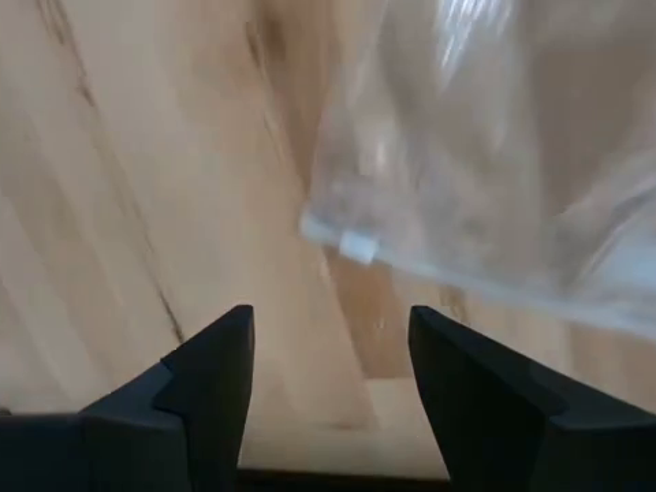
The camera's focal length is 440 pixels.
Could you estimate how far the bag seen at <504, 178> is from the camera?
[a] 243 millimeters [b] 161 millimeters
b
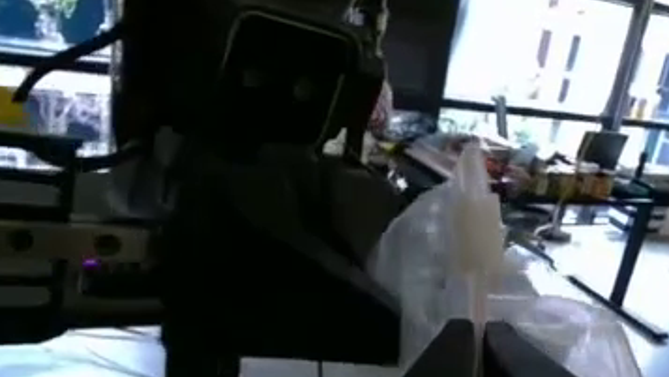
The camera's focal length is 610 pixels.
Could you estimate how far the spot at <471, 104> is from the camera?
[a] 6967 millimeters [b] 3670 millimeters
b
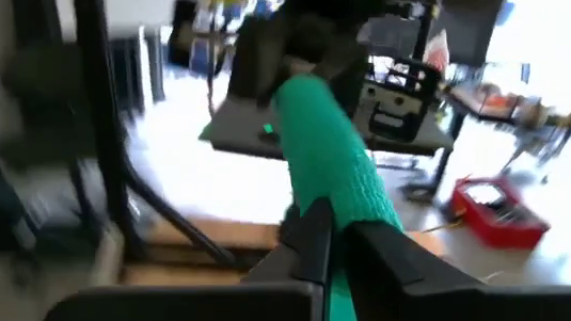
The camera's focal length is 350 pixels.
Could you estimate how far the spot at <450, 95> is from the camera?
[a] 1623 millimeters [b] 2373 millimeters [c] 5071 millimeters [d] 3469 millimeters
b
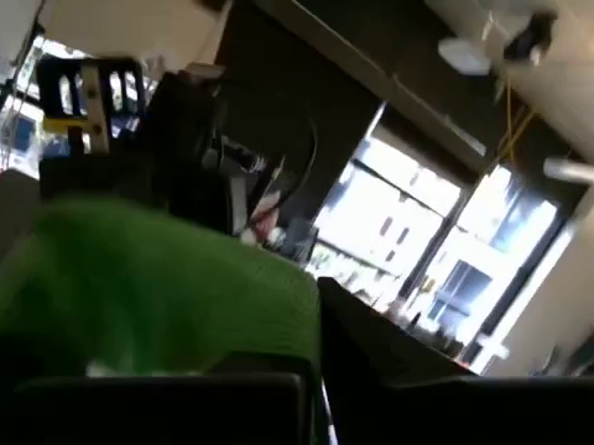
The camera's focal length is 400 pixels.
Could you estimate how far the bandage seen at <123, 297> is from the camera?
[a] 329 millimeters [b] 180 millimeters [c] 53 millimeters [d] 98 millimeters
d
